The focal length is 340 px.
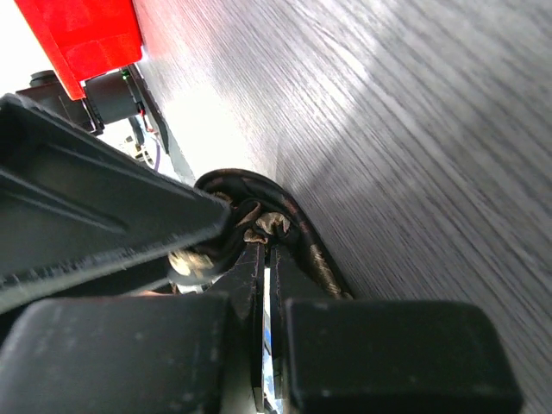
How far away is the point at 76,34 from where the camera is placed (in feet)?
0.87

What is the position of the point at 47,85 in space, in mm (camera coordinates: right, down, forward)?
(-279, -146, 405)

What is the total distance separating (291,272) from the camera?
0.336ft

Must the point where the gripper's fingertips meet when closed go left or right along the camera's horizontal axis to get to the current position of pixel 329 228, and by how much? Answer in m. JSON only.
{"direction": "right", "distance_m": 0.022}

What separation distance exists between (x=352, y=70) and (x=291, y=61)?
1.09 inches

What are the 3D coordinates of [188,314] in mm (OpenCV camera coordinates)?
(-10, 13, 40)

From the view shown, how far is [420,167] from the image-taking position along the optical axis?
70mm

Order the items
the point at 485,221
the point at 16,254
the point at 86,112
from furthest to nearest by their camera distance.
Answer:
the point at 86,112
the point at 16,254
the point at 485,221

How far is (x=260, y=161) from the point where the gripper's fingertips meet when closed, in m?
0.04

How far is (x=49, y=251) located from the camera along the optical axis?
0.11 metres

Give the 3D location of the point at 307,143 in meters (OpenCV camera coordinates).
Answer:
(0.010, -0.020, 0.110)

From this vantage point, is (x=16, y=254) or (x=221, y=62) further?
(x=221, y=62)

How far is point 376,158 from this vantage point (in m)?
0.08

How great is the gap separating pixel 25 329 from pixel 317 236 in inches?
4.17

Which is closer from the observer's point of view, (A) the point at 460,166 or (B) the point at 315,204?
(A) the point at 460,166

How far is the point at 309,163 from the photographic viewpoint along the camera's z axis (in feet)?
0.38

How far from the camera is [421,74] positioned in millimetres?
60

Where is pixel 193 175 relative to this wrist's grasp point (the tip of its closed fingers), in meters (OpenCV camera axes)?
(-0.091, -0.053, 0.230)

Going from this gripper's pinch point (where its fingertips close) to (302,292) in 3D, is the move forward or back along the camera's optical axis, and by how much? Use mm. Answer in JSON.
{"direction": "back", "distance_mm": 64}

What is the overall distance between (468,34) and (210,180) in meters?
0.11

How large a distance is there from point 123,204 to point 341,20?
9.2 centimetres

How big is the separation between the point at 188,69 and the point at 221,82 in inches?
2.31

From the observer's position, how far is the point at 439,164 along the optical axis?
65 millimetres

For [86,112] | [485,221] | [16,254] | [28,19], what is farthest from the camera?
[86,112]

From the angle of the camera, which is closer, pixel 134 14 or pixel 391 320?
pixel 391 320

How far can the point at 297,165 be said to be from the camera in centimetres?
12.4
